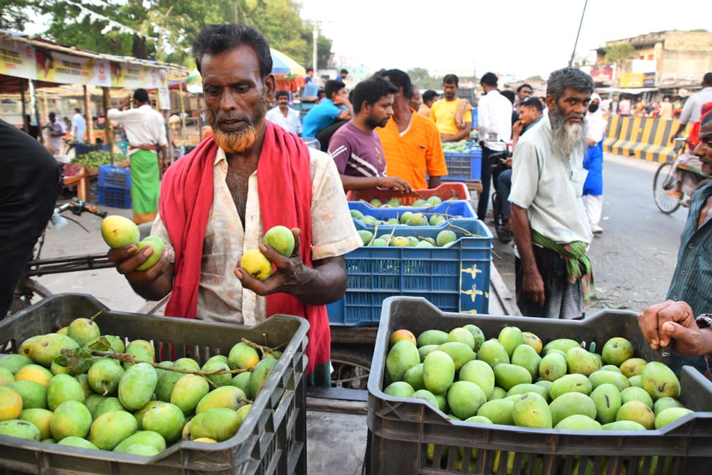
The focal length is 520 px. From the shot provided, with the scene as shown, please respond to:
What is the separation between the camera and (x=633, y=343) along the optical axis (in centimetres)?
182

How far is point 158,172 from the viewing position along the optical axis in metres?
8.91

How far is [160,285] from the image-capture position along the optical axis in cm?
201

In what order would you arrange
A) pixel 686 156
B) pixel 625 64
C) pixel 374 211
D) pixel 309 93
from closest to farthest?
pixel 374 211
pixel 686 156
pixel 309 93
pixel 625 64

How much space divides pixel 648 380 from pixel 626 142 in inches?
870

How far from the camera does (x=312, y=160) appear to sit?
82.0 inches

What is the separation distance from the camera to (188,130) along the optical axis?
31516 mm

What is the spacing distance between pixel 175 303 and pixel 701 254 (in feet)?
7.22

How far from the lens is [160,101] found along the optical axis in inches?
520

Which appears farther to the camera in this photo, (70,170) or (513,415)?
(70,170)

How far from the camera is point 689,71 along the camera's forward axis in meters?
40.9

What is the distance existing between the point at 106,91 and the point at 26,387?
11915 mm

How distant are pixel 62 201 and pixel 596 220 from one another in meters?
10.0

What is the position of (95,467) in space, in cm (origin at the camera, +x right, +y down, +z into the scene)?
(-54, 48, 108)

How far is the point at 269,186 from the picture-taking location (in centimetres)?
198

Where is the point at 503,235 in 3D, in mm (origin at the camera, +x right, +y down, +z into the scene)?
(2248, -32, 7953)

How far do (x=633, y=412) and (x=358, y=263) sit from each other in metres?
1.86

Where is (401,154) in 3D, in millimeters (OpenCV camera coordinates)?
(440, -800, 5027)

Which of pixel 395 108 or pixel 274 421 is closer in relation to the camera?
pixel 274 421

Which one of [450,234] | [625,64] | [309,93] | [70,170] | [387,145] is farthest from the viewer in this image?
[625,64]

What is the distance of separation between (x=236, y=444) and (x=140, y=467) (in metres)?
0.21

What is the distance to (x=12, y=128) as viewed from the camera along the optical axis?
230cm
